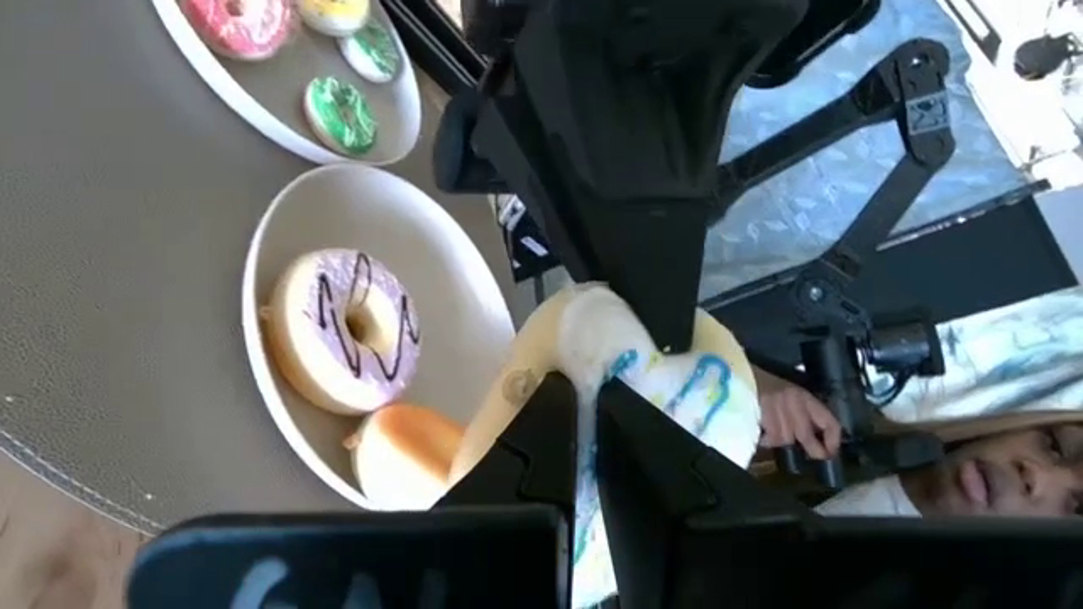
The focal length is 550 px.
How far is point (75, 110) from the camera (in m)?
0.228
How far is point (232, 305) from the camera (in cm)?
25.9
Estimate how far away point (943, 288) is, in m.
1.758
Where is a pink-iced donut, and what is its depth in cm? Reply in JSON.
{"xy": [242, 26], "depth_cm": 29.7}
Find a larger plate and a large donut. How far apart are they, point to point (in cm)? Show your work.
Larger plate: at (347, 205), depth ≈ 32.3 cm
Large donut: at (340, 315), depth ≈ 26.4 cm
Offset across the image ≈ 6.7 cm
Depth offset = 32.3 − 26.4 = 5.9 cm
Total distance = √(offset across the image² + depth offset²) = √(6.7² + 5.9²) = 8.9 cm
